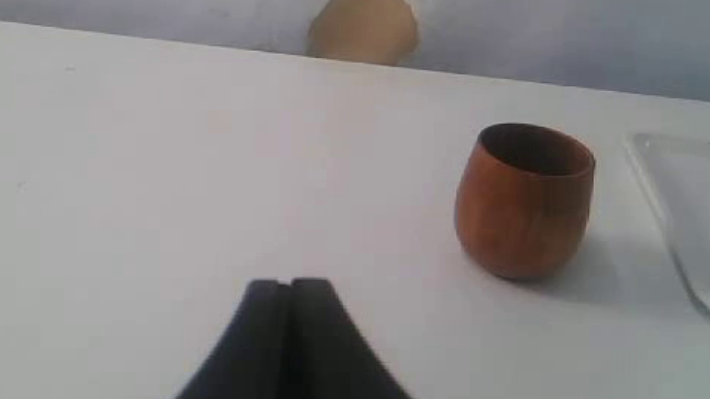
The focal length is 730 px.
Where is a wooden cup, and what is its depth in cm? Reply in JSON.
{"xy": [525, 200], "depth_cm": 33.5}
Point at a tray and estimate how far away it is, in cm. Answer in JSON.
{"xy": [697, 232], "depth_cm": 42.3}
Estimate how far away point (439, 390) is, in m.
0.30
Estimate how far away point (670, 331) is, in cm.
34.7
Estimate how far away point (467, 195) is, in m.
0.36
